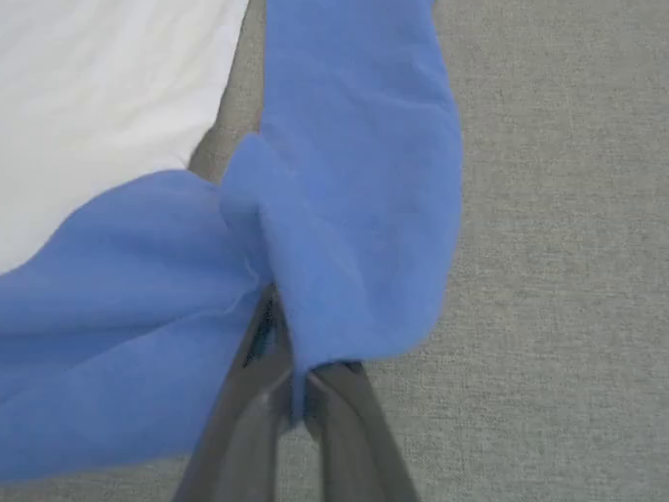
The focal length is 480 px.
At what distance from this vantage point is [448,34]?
257 mm

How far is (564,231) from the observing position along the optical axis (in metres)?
0.21

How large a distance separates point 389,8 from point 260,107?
0.297 feet

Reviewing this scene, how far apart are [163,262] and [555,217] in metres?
0.16

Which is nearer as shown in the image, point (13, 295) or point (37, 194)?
point (13, 295)

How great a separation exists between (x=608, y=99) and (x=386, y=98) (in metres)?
0.10

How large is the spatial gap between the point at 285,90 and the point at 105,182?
0.10 metres

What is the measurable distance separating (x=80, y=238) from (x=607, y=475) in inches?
8.39

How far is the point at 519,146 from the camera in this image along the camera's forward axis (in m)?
0.23

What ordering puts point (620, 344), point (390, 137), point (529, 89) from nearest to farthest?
point (620, 344)
point (390, 137)
point (529, 89)

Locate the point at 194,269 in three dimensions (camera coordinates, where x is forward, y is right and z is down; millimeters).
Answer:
(177, -52, 7)

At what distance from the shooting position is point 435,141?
0.21m

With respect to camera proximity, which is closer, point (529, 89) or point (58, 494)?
point (58, 494)

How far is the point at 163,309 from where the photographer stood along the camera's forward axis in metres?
0.17

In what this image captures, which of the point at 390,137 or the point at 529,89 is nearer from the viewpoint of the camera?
the point at 390,137

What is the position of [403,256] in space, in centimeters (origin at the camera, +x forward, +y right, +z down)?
(18.1, 2.5, 0.2)

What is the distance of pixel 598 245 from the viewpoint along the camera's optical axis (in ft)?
0.68

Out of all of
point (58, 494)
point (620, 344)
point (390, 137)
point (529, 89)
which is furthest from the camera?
point (529, 89)

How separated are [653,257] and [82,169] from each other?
0.25 meters

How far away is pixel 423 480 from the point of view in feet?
0.56

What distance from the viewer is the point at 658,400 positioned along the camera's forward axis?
0.600 ft

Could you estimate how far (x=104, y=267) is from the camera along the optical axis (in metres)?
0.18

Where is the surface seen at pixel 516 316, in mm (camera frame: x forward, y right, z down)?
(193, 69, 25)
